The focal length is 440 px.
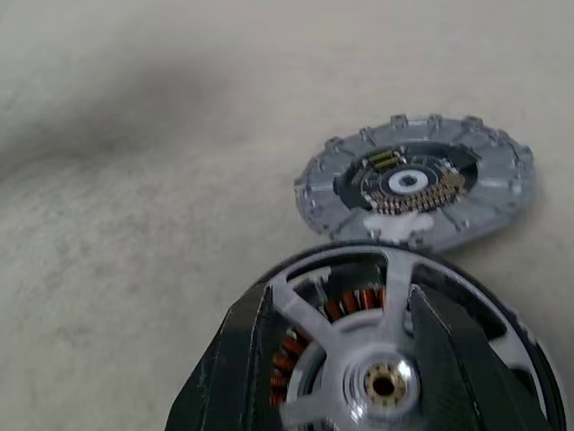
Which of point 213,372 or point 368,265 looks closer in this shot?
point 213,372

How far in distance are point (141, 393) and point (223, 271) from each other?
5.8 centimetres

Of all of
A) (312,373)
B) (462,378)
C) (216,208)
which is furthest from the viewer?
(216,208)

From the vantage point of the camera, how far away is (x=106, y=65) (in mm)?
362

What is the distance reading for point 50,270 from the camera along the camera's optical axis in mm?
220

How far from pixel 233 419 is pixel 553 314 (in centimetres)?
12.3

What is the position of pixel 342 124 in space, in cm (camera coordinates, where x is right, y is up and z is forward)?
(2.9, 4.9, 23.8)

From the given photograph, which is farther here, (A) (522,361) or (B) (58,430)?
(B) (58,430)

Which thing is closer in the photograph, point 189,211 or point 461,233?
point 461,233

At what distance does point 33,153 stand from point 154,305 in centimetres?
18.3

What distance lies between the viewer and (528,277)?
15.3 centimetres

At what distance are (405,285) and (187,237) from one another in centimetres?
12.9

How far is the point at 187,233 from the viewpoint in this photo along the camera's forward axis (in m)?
0.210

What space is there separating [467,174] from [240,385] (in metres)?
0.134

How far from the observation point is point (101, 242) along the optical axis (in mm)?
223

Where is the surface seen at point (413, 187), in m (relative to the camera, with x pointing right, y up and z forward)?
(0.047, 0.010, 0.165)

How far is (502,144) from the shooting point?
6.77 inches

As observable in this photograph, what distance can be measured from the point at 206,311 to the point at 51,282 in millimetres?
90

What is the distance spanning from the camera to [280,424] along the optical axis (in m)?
0.093

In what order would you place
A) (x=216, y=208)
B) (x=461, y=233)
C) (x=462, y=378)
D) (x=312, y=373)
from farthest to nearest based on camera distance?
(x=216, y=208)
(x=461, y=233)
(x=312, y=373)
(x=462, y=378)

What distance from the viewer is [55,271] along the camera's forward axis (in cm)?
21.8

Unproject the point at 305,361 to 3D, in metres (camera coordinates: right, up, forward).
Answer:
(0.004, -0.034, 0.100)

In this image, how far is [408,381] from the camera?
9.0 centimetres
